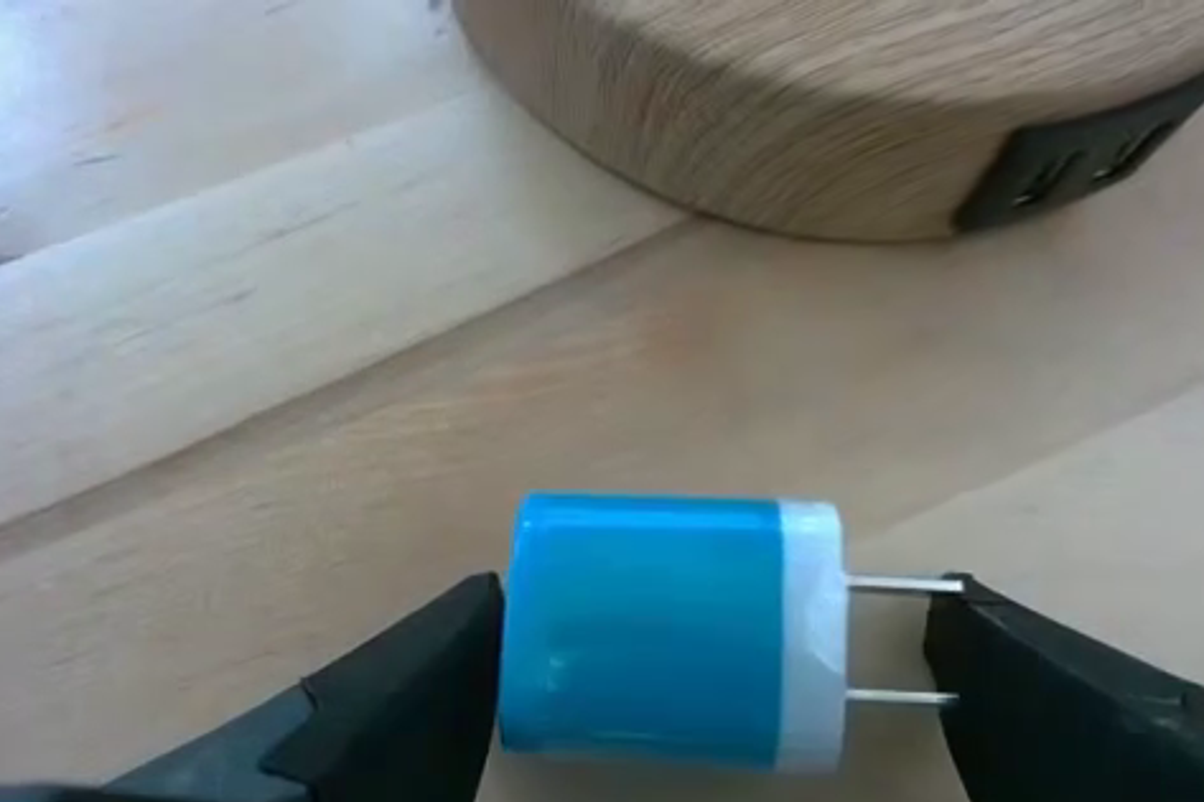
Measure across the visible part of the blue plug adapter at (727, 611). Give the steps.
Actual span ≈ 2.7 cm
Edge pixels: (717, 763), (736, 499)
Apparent span = √((736 - 717)² + (763 - 499)²) = 265 px
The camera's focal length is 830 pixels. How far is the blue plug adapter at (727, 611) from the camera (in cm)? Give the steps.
Distance = focal length · actual span / apparent span = 830 · 2.7 / 265 = 8.5 cm
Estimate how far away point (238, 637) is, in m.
0.100
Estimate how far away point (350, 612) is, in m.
0.101
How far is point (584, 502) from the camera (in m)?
0.089
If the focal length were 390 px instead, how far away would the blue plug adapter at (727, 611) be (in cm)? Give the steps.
Distance = focal length · actual span / apparent span = 390 · 2.7 / 265 = 4.0 cm
